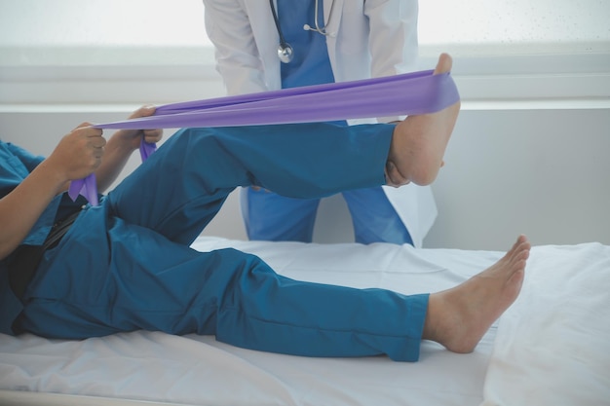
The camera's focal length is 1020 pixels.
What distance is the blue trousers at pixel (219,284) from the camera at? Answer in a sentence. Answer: Along the camera's viewing axis, the blue trousers at pixel (219,284) is 2.02 m out.
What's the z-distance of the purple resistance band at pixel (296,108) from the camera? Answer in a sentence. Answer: The estimated depth of the purple resistance band at pixel (296,108) from the camera is 1.91 m.
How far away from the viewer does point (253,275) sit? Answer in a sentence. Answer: Point (253,275) lies at roughly 2.05 m from the camera.
